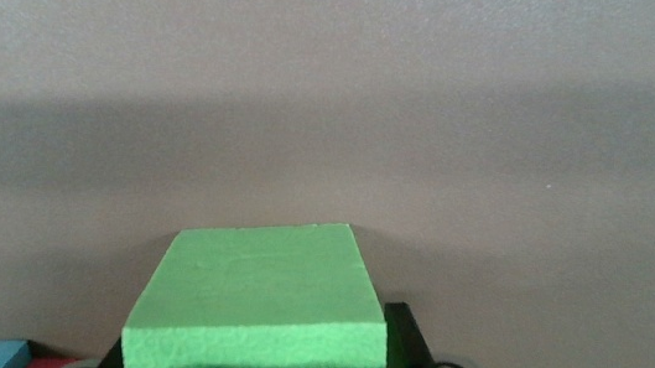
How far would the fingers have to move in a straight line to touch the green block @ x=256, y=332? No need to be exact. about 2 inches
